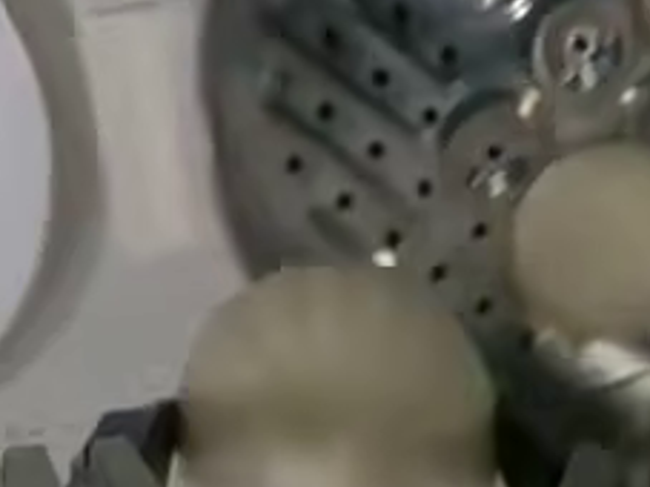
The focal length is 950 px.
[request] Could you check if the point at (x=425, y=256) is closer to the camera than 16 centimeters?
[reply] no
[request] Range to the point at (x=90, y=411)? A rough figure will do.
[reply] ~54 centimeters
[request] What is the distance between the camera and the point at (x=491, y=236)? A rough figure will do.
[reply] ~38 centimeters
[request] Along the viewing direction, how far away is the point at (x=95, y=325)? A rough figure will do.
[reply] ~52 centimeters
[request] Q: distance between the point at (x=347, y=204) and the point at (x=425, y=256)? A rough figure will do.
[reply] ~4 centimeters
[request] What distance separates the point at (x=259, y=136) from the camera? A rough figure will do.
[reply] ~36 centimeters
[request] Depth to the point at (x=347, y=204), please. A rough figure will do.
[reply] ~37 centimeters
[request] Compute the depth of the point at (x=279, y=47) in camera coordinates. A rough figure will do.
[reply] ~35 centimeters
